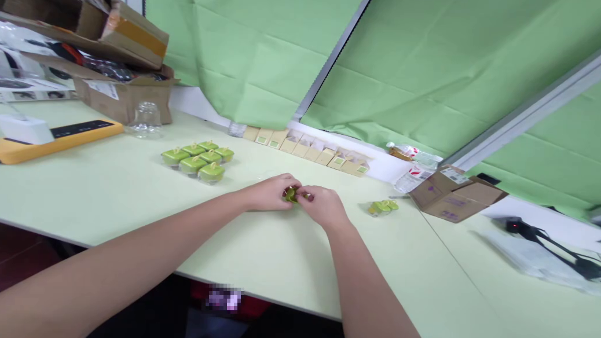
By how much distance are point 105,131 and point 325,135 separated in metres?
0.638

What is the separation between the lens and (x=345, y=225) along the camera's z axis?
1.100 ft

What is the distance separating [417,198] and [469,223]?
0.247m

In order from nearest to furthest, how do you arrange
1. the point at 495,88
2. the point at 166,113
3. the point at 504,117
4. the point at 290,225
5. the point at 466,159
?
the point at 290,225 → the point at 166,113 → the point at 495,88 → the point at 504,117 → the point at 466,159

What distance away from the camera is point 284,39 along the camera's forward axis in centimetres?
51.2

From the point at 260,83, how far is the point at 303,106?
19.9cm

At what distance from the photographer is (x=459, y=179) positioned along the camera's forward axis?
2.061 ft

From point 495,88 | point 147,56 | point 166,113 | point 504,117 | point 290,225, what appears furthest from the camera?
point 504,117

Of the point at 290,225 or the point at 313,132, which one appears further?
the point at 313,132

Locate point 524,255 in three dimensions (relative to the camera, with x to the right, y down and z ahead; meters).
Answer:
(0.704, 0.360, 0.613)

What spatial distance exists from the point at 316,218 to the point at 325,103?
60.5 cm

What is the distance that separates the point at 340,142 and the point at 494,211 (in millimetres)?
817

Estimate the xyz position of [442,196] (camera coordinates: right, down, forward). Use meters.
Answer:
(0.478, 0.122, 0.633)

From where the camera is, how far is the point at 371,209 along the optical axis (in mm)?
536

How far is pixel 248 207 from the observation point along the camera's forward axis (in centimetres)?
32.7

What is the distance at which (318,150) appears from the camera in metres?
0.709

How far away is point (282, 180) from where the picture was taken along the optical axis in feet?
1.214

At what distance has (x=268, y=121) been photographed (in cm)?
62.7

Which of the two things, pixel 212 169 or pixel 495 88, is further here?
pixel 495 88

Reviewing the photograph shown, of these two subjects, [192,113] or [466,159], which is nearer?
[192,113]

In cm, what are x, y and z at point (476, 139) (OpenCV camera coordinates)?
(71.8, -16.3, 74.7)

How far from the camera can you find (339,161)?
0.714 m

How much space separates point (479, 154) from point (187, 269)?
3.493ft
